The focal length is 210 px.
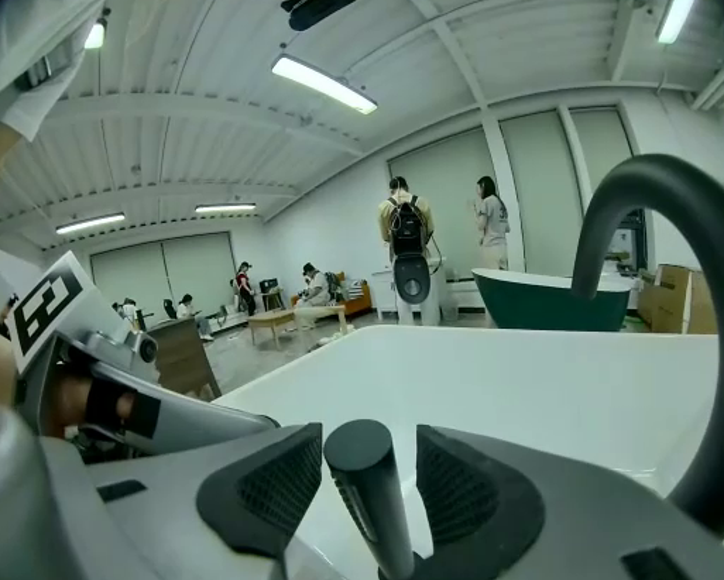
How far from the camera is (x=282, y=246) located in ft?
17.634

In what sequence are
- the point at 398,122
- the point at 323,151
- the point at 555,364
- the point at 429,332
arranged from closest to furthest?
the point at 555,364 → the point at 429,332 → the point at 398,122 → the point at 323,151

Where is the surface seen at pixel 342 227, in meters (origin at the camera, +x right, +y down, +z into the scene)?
(-0.381, -1.210, 4.097)

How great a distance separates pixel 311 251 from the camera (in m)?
4.747

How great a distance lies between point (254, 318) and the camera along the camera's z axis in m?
2.966

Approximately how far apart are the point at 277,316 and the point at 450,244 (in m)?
2.654

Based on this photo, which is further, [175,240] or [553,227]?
[175,240]

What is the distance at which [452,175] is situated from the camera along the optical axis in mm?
2787

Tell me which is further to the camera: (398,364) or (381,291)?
(381,291)

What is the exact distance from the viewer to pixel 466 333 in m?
0.695

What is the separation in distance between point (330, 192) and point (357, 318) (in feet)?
8.355

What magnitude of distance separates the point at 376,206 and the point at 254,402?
3578mm

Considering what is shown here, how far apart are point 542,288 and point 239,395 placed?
1721 millimetres

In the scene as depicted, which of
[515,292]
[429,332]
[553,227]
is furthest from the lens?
[553,227]

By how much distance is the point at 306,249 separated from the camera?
4.812 metres

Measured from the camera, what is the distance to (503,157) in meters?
2.232

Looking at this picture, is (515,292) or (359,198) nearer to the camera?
(515,292)

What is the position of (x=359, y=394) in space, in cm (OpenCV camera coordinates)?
(-1.1, 39.3, 74.1)

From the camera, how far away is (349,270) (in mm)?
4177

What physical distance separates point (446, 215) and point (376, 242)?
4.134 feet

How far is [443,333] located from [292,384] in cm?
55.9

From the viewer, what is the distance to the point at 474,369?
670mm

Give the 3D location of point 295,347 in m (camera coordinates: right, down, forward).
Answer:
(-0.882, 0.754, 2.671)
